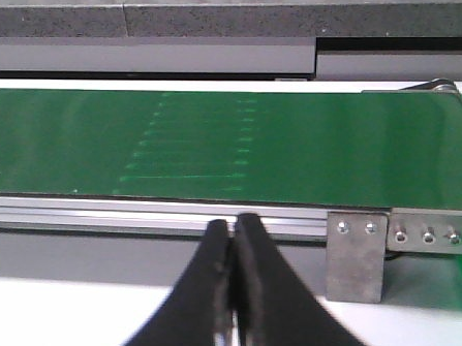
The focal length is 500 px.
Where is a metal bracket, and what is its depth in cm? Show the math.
Pixel: (355, 233)
Edge pixels: (327, 257), (383, 257)
Size in the image = 383 - 327 = 56 px
True size ~ 3.2 cm
Distance from the camera = focal length * true size / size in the image = 500 * 3.2 / 56 = 28.6 cm
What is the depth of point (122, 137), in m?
0.364
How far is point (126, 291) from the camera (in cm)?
32.8
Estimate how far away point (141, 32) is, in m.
0.563
